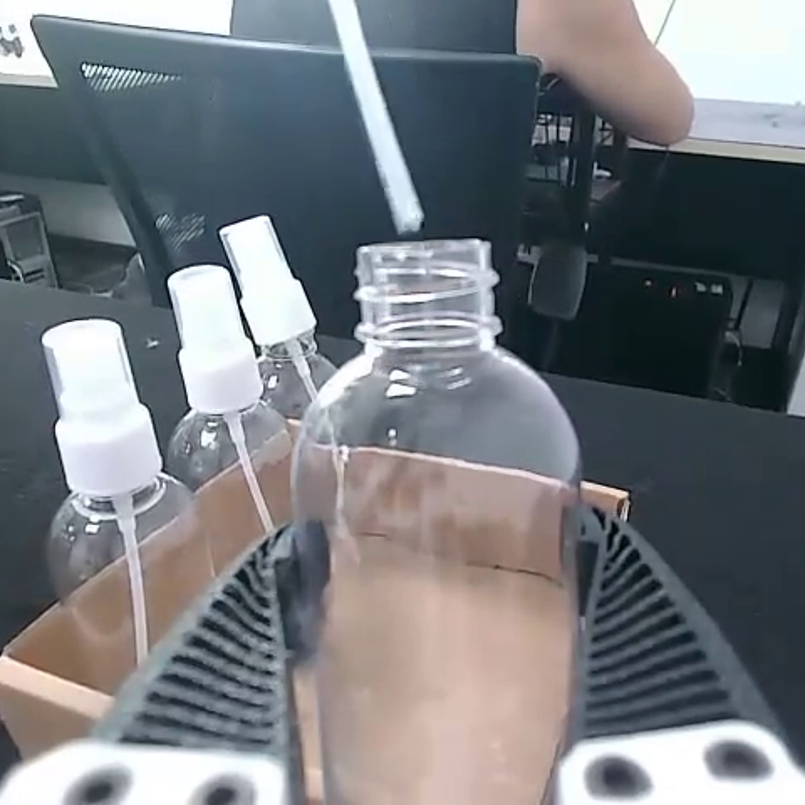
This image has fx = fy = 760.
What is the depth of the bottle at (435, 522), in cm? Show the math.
Real span ≈ 4.2 cm
Edges: (297, 521), (573, 524)
Apparent span = √((573 - 297)² + (524 - 521)²) = 276 px
Depth = focal length · real span / apparent span = 760 · 4.2 / 276 = 11.6 cm
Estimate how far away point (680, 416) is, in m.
0.433
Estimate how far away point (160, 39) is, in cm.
74.1
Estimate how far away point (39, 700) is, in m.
0.203
